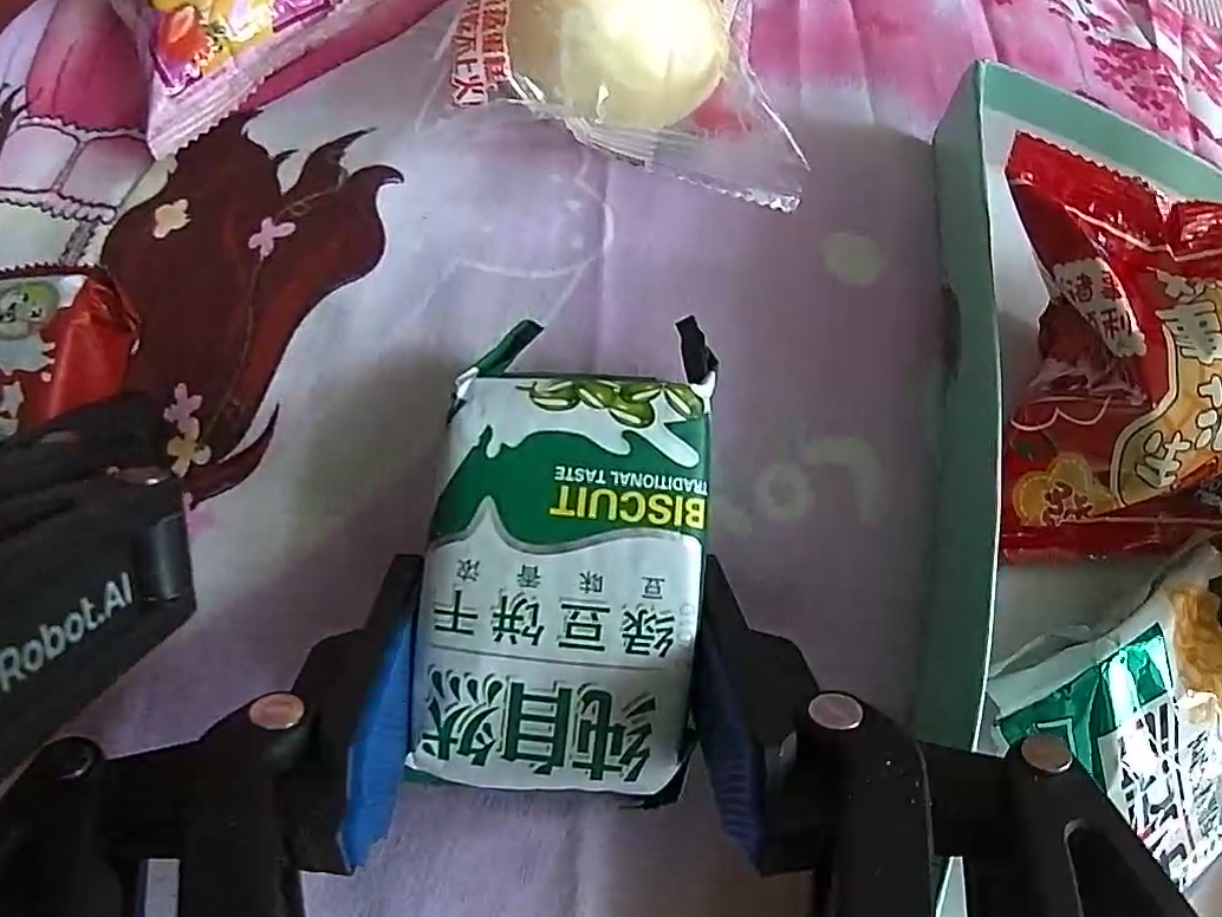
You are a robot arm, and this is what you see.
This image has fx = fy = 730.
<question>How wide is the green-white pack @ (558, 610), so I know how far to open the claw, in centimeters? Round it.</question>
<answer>About 4 cm</answer>
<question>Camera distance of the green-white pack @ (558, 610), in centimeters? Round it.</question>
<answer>About 9 cm</answer>
